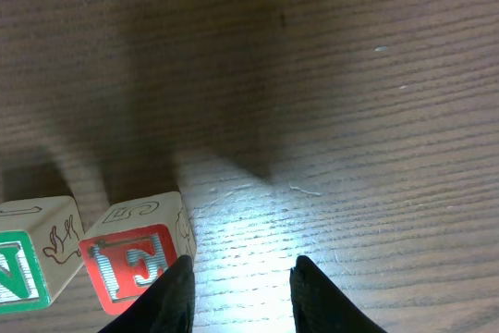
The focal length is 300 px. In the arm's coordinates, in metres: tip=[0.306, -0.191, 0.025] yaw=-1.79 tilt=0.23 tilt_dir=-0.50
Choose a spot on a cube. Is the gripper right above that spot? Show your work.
Cube: pixel (11, 255)
Spot straight below the gripper: (232, 226)
Offset right in the image: about -0.071 m
Offset up in the image: about 0.004 m
Image right, in the arm's axes = (cos(yaw), sin(yaw)) = (cos(-1.79), sin(-1.79)) = (-0.217, -0.976)
Image up, in the arm's axes = (-sin(yaw), cos(yaw)) = (0.976, -0.217)
Move = offset right * image right + offset up * image up = -0.071 * (-0.217, -0.976) + 0.004 * (0.976, -0.217) = (0.019, 0.068) m
Target = tip + move = (0.306, -0.191) + (0.019, 0.068) = (0.325, -0.123) m
Length of the move = sqrt(0.019^2 + 0.068^2) = 0.071 m
Lined up (within 0.02 m)? 0.071 >= 0.02, so no
